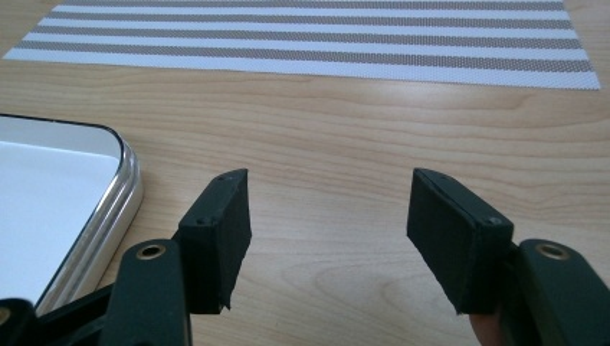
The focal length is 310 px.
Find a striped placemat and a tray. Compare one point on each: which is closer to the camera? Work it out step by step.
Striped placemat: at (456, 41), depth ≈ 21.9 cm
Tray: at (71, 183), depth ≈ 18.1 cm
Compare the depths: 18.1 < 21.9
Closer: tray
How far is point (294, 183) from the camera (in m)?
0.17
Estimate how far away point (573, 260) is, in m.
0.06
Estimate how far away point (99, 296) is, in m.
0.07
